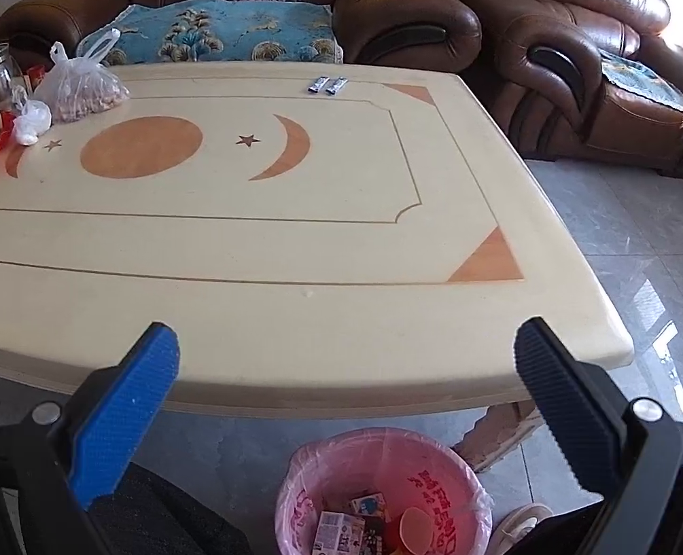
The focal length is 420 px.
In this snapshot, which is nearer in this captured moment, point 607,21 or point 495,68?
point 495,68

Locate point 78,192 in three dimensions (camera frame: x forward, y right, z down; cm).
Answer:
(49.9, -37.4, -10.5)

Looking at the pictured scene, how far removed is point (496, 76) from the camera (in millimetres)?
1320

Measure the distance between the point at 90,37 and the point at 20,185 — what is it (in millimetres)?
1052

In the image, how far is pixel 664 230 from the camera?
52.65 inches

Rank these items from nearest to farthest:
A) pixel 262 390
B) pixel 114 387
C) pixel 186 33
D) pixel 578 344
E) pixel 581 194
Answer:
1. pixel 114 387
2. pixel 262 390
3. pixel 578 344
4. pixel 186 33
5. pixel 581 194

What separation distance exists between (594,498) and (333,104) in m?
0.98

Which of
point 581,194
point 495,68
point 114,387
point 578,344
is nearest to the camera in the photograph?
point 114,387

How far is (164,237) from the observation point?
46.1 cm

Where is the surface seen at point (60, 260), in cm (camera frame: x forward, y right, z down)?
(41.6, -33.3, -0.7)

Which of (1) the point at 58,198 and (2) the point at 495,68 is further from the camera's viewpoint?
(2) the point at 495,68

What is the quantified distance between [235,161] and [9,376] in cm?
42.5

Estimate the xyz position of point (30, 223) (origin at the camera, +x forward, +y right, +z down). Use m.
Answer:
(0.447, -0.419, -0.053)

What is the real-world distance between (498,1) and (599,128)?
0.66 m

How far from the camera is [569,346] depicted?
399 mm

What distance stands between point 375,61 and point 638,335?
1.20 meters

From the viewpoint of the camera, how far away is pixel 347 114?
706 mm

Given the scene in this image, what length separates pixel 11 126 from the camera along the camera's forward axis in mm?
560

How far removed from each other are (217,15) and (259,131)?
943 mm

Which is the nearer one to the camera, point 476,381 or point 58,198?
point 476,381

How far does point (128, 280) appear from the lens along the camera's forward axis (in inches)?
16.23

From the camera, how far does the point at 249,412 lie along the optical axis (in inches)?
14.86

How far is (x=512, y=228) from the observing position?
52.4 centimetres
